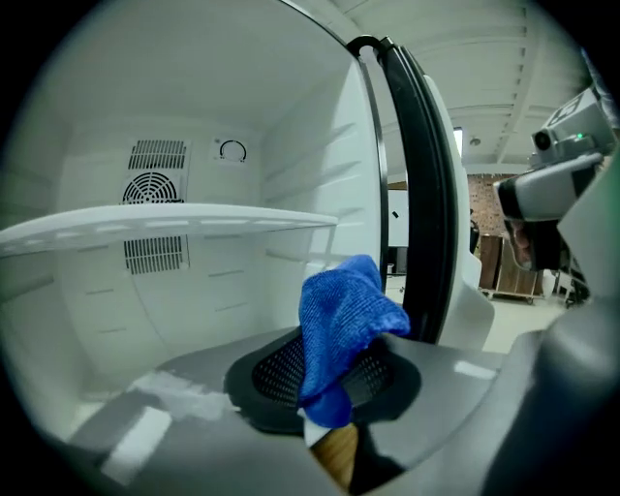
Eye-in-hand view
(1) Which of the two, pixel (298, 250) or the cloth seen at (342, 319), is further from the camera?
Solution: That would be pixel (298, 250).
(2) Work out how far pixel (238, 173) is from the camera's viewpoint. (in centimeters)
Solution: Looks like 21.4 cm.
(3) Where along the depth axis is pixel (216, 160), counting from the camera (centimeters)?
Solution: Depth: 18.6 cm.
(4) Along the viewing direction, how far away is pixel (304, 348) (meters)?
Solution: About 0.089 m from the camera.
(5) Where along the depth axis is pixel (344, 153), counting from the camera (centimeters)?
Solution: Approximately 11.5 cm.
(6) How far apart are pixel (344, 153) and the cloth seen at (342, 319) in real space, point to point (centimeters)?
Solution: They're about 13.3 cm apart.
